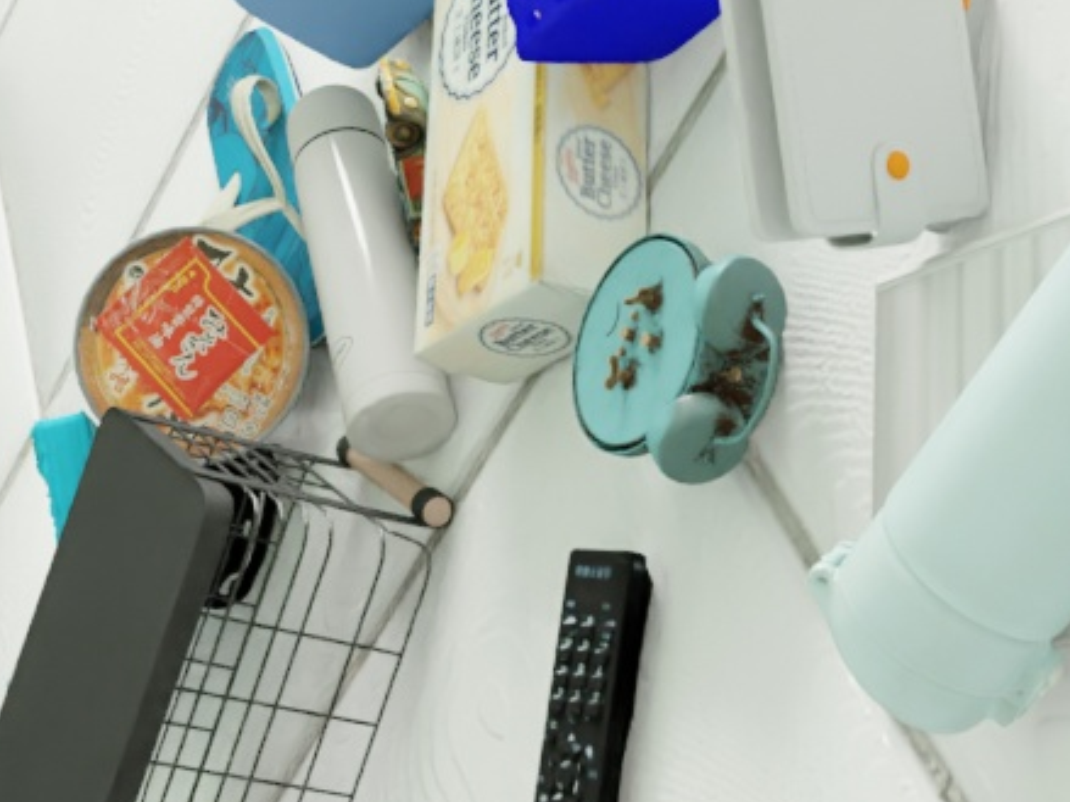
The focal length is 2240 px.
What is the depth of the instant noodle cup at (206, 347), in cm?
120.6
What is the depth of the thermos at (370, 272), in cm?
112.8
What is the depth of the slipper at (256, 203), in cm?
129.1
